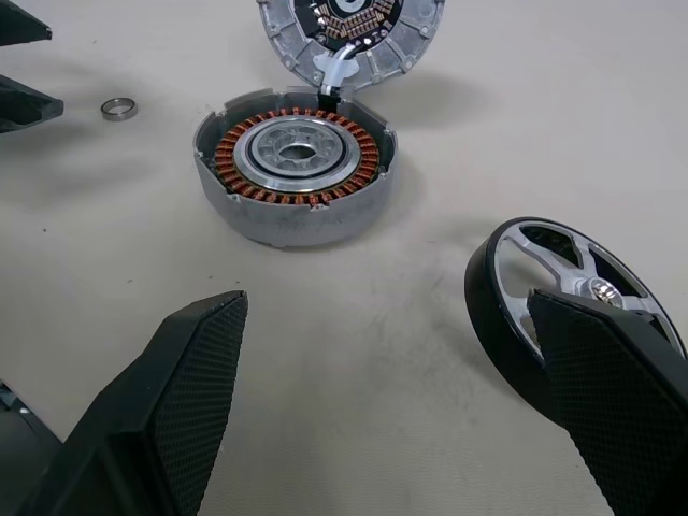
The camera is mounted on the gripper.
- camera-nearest of the spoked rotor near (498, 313) and the motor housing near (292, 178): The spoked rotor.
- depth reading for the spot at pixel (611, 301): 14.5 centimetres.
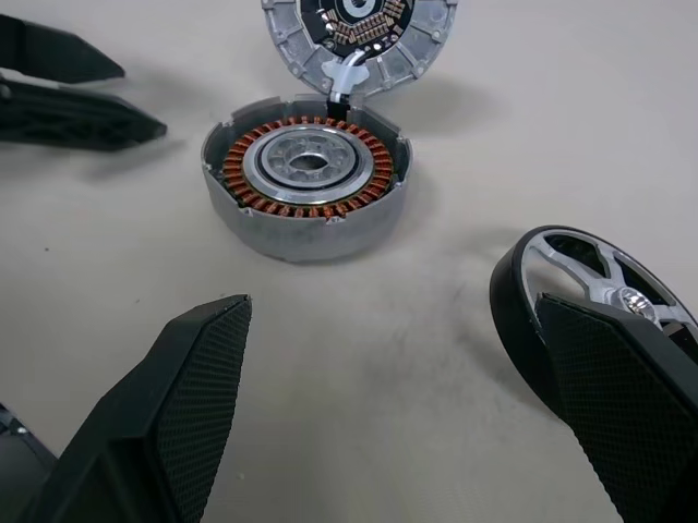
- camera-nearest of the spot at pixel (412, 287) and the spot at pixel (118, 142): The spot at pixel (412, 287).
- depth reading for the rotor near (589, 286): 14.7 centimetres.
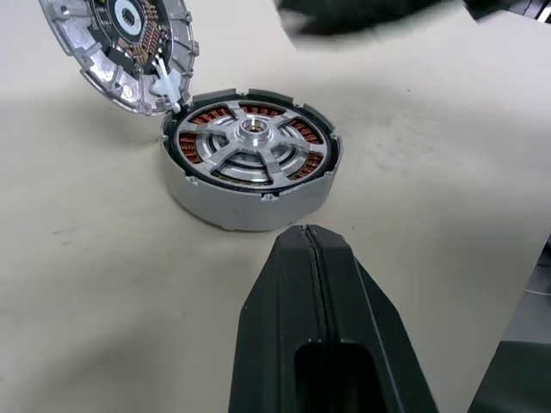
- camera-nearest of the motor housing near (250, 164) and the spot at pixel (465, 151): The motor housing near (250, 164).
- depth reading for the spoked rotor near (252, 144): 17.1 centimetres.
